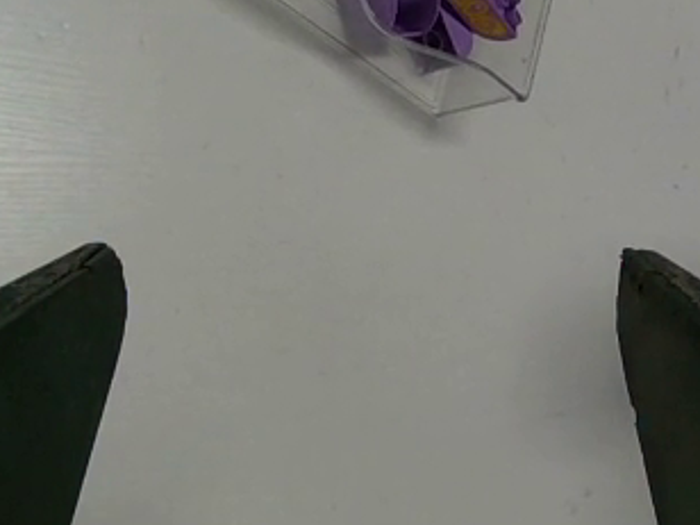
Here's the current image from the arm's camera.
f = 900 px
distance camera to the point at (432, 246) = 48.9 cm.
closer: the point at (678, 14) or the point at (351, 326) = The point at (351, 326).
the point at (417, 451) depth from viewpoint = 47.0 cm.
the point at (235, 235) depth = 41.5 cm.
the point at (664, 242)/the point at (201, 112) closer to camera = The point at (201, 112).
